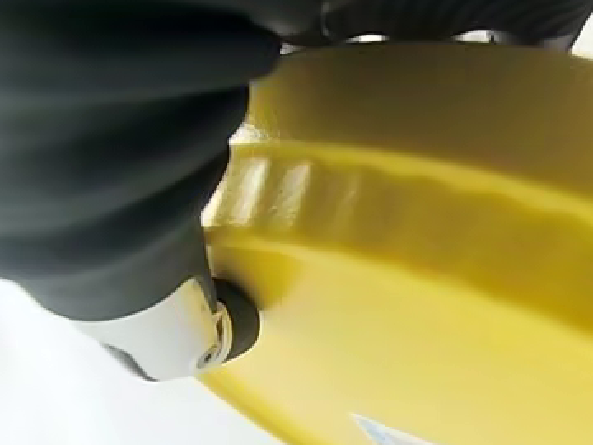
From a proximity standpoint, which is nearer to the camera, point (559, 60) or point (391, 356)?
point (559, 60)

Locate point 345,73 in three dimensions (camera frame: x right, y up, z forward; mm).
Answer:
(8, 24, 83)

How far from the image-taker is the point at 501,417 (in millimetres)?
116

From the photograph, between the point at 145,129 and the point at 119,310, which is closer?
the point at 145,129

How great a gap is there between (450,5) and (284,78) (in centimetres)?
2.9

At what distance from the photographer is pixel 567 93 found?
68 mm

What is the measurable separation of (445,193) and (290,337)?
0.230ft

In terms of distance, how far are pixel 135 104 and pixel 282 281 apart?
51 millimetres

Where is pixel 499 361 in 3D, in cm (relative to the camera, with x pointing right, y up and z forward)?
(4.0, -2.7, 9.5)

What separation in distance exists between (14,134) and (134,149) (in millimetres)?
12

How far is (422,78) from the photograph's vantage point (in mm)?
77

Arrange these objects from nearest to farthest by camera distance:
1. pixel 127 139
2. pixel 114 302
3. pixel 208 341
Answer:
pixel 127 139 → pixel 114 302 → pixel 208 341

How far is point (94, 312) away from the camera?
0.284 ft

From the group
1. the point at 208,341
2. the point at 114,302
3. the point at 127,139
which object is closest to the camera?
the point at 127,139

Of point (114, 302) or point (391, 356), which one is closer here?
point (114, 302)

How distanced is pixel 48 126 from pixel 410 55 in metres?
0.051

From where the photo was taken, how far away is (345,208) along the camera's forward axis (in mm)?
74

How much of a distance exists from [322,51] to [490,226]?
41 millimetres

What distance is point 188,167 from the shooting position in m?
0.070

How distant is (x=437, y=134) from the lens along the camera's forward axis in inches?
2.80

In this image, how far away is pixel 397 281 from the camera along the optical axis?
6.9cm

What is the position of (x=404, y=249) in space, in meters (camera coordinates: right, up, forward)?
(0.015, -0.004, 0.069)

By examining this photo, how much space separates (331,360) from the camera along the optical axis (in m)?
0.131
